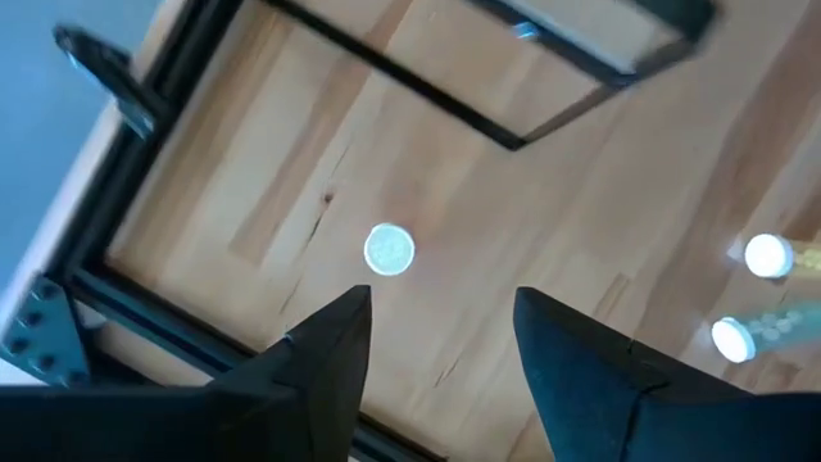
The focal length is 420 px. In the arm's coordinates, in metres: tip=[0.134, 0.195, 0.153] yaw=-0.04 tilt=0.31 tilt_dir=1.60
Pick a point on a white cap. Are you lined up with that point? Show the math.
White cap: pixel (389, 243)
Spot straight below the gripper: (435, 252)
Offset right in the picture: about -0.025 m
Offset up in the picture: about 0.010 m
Picture right, in the arm's axes = (cos(yaw), sin(yaw)) = (cos(-0.04), sin(-0.04)) = (0.999, -0.040)
Picture up, in the arm's axes = (-sin(yaw), cos(yaw)) = (0.040, 0.999)
Move = offset right * picture right + offset up * picture up = -0.025 * (0.999, -0.040) + 0.010 * (0.040, 0.999) = (-0.025, 0.011) m
New position = tip + move = (0.134, 0.195) + (-0.025, 0.011) = (0.109, 0.206) m
Length of the move = sqrt((-0.025)^2 + 0.011^2) = 0.027 m
Lined up (within 0.02 m)? 0.027 >= 0.02, so no
